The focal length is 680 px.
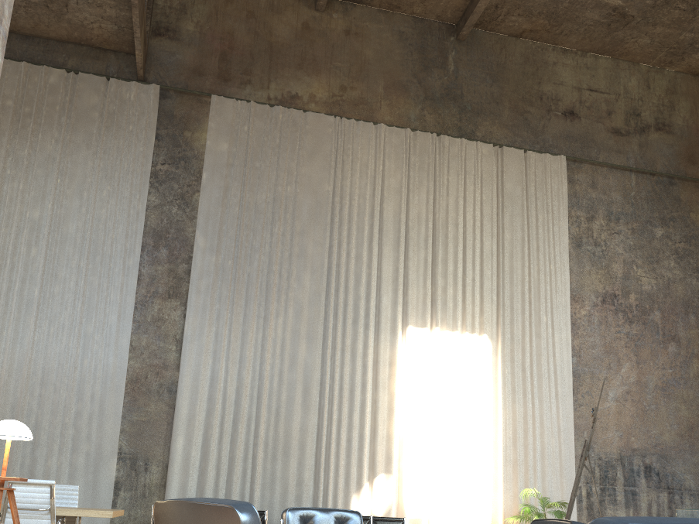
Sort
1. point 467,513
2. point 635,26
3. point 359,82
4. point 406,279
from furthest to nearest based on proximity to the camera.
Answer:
point 635,26, point 359,82, point 406,279, point 467,513

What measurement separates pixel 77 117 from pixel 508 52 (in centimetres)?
942

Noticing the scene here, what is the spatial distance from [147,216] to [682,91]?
1286 cm

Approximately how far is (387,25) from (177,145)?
17.9 feet

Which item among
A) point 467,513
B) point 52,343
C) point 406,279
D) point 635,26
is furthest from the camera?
point 635,26

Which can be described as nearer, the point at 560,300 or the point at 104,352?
the point at 104,352

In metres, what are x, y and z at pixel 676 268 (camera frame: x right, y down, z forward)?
(7.27, 0.18, 15.42)

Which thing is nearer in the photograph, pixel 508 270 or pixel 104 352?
pixel 104 352

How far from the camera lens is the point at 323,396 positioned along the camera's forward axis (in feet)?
40.2

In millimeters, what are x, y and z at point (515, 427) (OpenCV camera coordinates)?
(3242, 3211, 13004)

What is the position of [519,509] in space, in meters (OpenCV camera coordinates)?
(3.22, 4.67, 12.46)

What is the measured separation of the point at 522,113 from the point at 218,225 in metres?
7.34

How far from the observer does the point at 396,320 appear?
13.1 metres

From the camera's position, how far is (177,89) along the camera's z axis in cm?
1372

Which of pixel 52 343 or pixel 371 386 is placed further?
pixel 371 386

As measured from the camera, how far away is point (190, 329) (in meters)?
12.1

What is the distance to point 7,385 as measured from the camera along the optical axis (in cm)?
1102

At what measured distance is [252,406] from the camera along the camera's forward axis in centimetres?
1193

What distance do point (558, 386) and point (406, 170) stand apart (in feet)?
17.6

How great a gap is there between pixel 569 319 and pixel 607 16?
6.67 metres

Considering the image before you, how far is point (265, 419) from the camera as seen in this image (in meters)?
11.9

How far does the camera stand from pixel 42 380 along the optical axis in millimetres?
11211

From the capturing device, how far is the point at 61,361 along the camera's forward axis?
11.4 m
